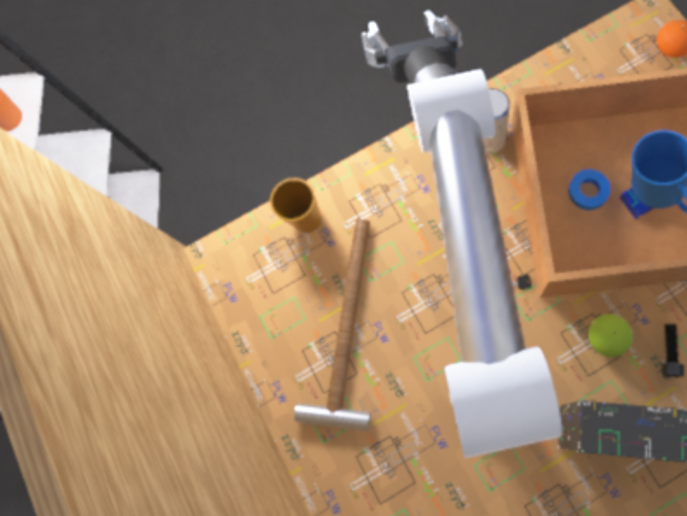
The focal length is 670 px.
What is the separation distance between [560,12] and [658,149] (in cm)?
105.8

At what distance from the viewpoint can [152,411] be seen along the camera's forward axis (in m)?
0.69

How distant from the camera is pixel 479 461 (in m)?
0.98

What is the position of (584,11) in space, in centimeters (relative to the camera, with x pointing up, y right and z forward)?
(71.9, 69.9, 184.1)

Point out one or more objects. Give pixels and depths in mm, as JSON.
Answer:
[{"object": "box", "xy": [649, 432], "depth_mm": 754}, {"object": "mug", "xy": [663, 166], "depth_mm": 987}, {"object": "cup", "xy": [296, 204], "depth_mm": 1098}]

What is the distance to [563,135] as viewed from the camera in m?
1.07

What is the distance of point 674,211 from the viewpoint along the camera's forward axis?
1.00 metres

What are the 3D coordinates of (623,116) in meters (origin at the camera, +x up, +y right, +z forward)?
(0.235, 0.467, 1.056)

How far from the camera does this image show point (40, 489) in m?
0.49

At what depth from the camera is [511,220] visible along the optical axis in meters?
1.05

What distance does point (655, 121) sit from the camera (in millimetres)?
1045

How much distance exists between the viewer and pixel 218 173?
191.4 cm

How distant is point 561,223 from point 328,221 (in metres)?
0.38

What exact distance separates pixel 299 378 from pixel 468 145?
544 mm

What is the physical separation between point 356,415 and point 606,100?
620 mm
